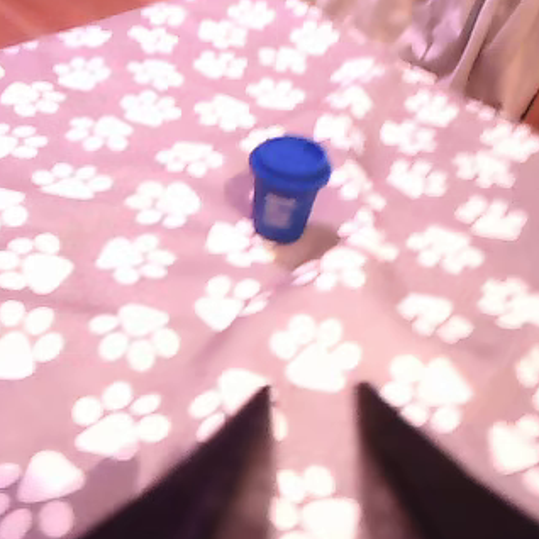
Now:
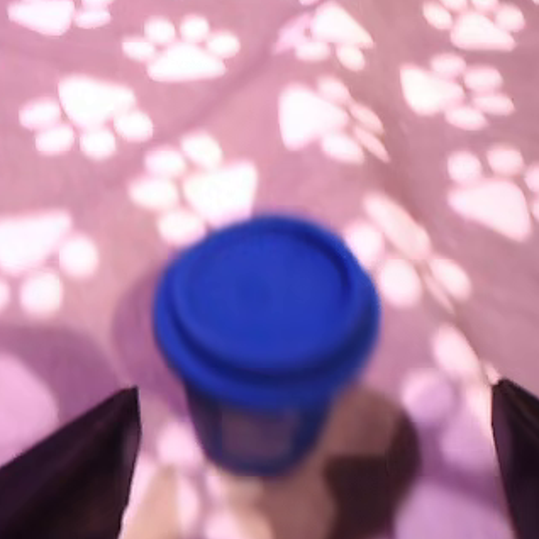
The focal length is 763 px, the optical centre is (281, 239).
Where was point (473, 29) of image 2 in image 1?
[428, 113]
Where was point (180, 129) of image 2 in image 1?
[268, 124]
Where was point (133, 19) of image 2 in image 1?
[254, 77]
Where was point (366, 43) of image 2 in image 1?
[368, 107]
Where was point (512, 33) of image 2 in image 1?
[448, 119]
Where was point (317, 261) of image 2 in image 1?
[312, 152]
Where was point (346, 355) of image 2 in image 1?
[314, 178]
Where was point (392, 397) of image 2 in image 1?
[335, 229]
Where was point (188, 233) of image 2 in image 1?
hidden
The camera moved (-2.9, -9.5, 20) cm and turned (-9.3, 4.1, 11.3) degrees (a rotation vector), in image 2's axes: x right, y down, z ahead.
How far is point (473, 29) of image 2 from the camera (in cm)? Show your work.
Match in image 1: (428, 113)
Lens distortion: small
Corrected for the turn = (428, 113) rotated by (9.3, -4.1, -11.3) degrees = (337, -39)
Shift in x = 337 − 473 = -136 px
Pixels from centre = 337 − 281 = 56 px
Depth = (focal length × move right − pixels from centre × move ahead) / shift = (763 × (-2.9) − 56 × 20) / (-136) = (-2212.7 − 1120) / (-136) = -3332.7 / (-136) = 24.5 cm
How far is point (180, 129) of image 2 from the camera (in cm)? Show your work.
Match in image 1: (268, 124)
Lens distortion: small
Corrected for the turn = (268, 124) rotated by (9.3, -4.1, -11.3) degrees = (176, 3)
Shift in y = 3 − 129 = -126 px
Pixels from centre = 3 − 239 = -236 px
Depth = (focal length × move down − pixels from centre × move ahead) / shift = (763 × (-9.5) − (-236) × 20) / (-126) = (-7248.5 − (-4720)) / (-126) = -2528.5 / (-126) = 20.1 cm
